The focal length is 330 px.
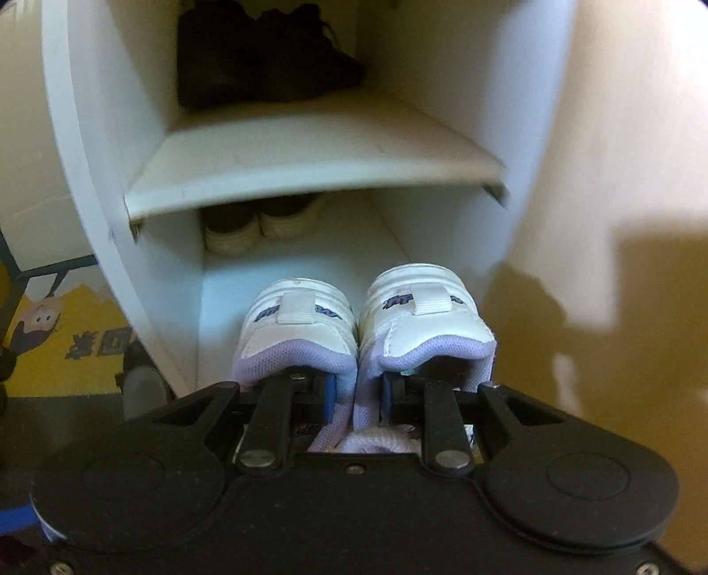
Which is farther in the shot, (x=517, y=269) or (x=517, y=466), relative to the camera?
(x=517, y=269)

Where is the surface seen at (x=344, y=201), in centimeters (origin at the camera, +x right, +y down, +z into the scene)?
(-1.9, -13.6, 49.3)

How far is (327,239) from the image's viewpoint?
41.9cm

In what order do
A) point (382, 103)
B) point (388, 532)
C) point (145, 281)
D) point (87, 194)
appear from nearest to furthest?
point (388, 532) → point (87, 194) → point (145, 281) → point (382, 103)

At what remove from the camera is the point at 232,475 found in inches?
2.02

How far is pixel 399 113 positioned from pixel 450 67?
7.2 cm

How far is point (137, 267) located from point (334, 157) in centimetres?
14.4

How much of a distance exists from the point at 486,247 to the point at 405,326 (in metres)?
0.164

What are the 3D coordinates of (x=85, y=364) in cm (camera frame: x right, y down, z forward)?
(-63.5, 17.3, 55.6)

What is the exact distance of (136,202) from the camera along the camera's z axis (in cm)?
15.6

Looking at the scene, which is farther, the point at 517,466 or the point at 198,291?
the point at 198,291

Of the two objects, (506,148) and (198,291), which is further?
(198,291)

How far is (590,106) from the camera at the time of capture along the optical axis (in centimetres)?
12.0

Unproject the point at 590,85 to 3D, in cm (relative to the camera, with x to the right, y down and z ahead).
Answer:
(12.3, -10.8, 11.4)

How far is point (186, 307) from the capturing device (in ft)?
0.910

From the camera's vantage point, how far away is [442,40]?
9.03 inches

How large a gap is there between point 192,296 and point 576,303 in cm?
32.5

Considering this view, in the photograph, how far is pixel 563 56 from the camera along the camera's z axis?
0.399 ft

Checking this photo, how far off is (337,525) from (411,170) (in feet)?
0.608

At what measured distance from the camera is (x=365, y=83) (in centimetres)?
41.5

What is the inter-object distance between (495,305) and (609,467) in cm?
20.3

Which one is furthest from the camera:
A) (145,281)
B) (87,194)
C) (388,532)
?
(145,281)

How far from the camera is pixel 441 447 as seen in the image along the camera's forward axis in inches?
2.37
